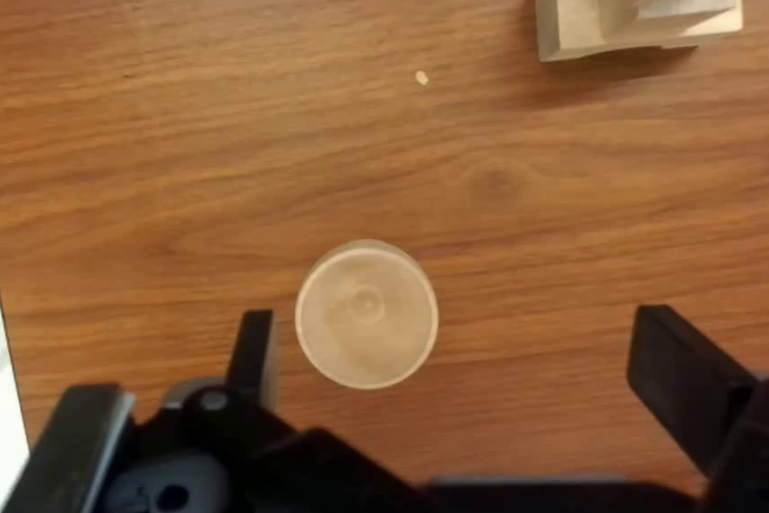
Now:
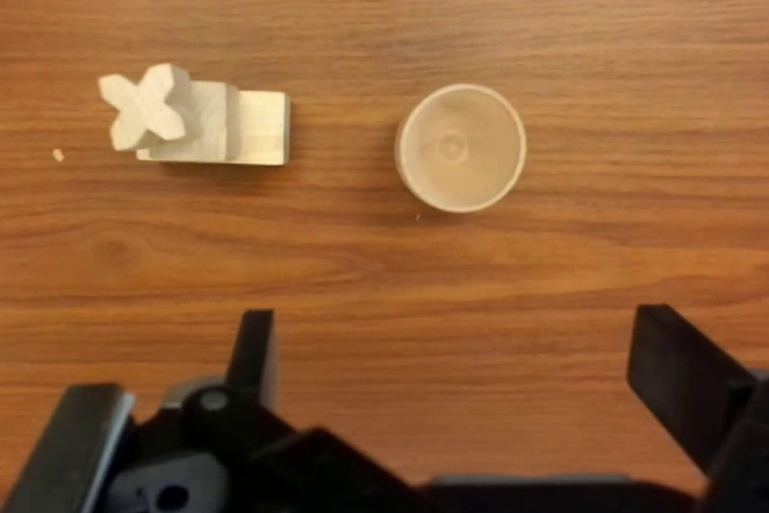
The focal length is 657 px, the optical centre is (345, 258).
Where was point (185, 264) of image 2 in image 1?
[580, 187]
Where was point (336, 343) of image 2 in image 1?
out of view
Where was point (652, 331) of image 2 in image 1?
on the gripper
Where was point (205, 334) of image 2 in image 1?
[608, 270]
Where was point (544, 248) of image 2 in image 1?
out of view
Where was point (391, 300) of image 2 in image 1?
out of view
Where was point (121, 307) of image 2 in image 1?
[504, 249]
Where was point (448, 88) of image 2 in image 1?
out of view
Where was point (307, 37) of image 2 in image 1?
out of view
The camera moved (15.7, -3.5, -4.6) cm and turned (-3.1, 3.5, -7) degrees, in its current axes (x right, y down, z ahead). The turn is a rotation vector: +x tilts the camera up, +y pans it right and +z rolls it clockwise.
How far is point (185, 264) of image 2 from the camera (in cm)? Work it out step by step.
Same point in image 1: (580, 187)
Lens distortion: small
Without the rotation = (580, 187) rotated by (3.1, -3.5, 7) degrees = (546, 179)
Disparity in x = 546 - 185 = 361 px
Pixels from centre = 546 - 345 = 201 px
Depth = (focal length * move right - pixels from centre * move ahead) / disparity = (657 * 15.7 - 201 * (-4.6)) / 361 = (10314.9 - (-924.6)) / 361 = 11239.5 / 361 = 31.1 cm
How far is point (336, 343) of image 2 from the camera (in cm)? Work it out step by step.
Same point in image 1: out of view, so can't triangulate
Depth: about 31.6 cm
